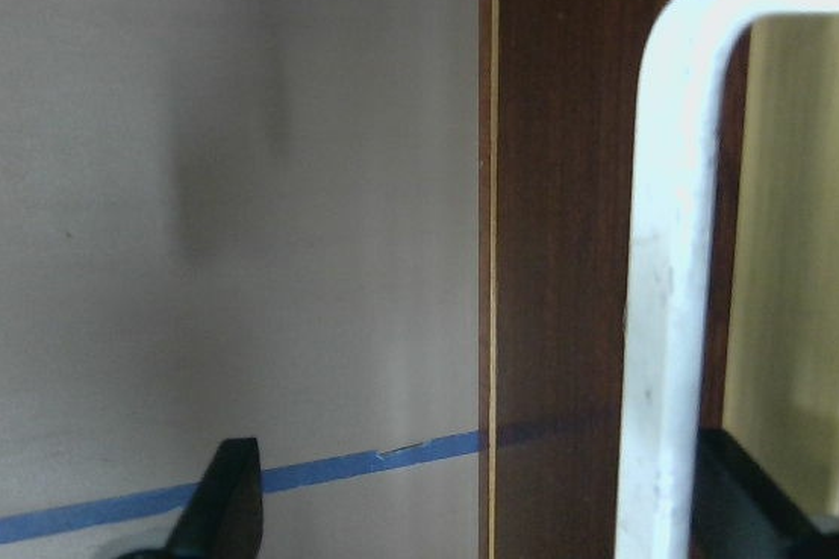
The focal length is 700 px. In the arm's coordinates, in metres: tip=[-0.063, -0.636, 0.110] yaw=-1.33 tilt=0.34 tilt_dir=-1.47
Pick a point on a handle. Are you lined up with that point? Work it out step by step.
Handle: at (668, 287)
Where the gripper would land: (348, 304)
Offset right in the image: about 0.018 m
Offset up in the image: about 0.048 m
Image right, in the arm's axes = (cos(yaw), sin(yaw)) = (cos(-1.33), sin(-1.33)) = (0.238, -0.971)
Image up, in the arm's axes = (-sin(yaw), cos(yaw)) = (0.971, 0.238)
Move = offset right * image right + offset up * image up = 0.018 * (0.238, -0.971) + 0.048 * (0.971, 0.238) = (0.051, -0.006) m
Goal = tip + move = (-0.063, -0.636) + (0.051, -0.006) = (-0.012, -0.642) m
Distance to move = sqrt(0.051^2 + (-0.006)^2) = 0.051 m
Lined up (within 0.02 m)? 0.051 >= 0.02, so no
